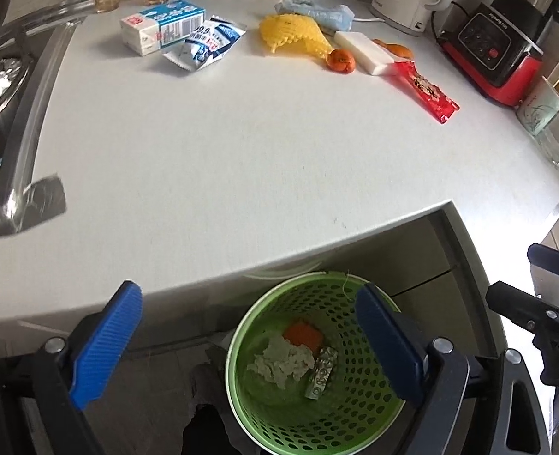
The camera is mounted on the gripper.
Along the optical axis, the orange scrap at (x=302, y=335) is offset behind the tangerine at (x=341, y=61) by 24.7 centimetres.
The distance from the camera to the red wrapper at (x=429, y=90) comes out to 36.4 centimetres.
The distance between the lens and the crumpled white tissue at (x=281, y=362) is 52.3 centimetres.
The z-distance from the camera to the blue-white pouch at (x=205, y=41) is 27.3 centimetres.
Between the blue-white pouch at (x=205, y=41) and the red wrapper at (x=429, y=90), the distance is 33.7 centimetres.
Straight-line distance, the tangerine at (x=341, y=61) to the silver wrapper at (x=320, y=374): 56.3 centimetres.
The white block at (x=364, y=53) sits 35.2 centimetres from the camera.
